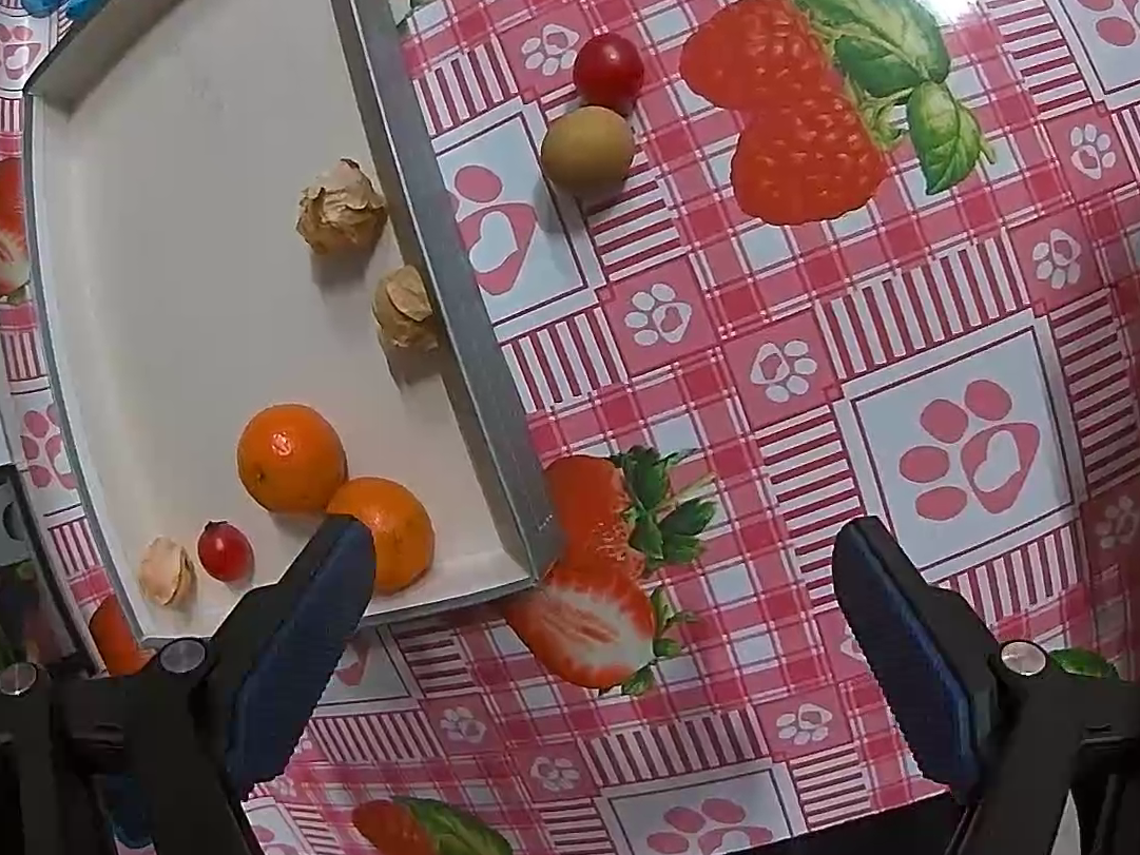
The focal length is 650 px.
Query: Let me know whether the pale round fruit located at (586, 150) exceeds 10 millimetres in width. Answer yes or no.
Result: yes
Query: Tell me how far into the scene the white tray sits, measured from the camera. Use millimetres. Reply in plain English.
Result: Relative to the camera, the white tray sits at a depth of 221 millimetres.
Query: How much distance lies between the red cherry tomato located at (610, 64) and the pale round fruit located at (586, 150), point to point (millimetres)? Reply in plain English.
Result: The distance from the red cherry tomato located at (610, 64) to the pale round fruit located at (586, 150) is 28 millimetres.
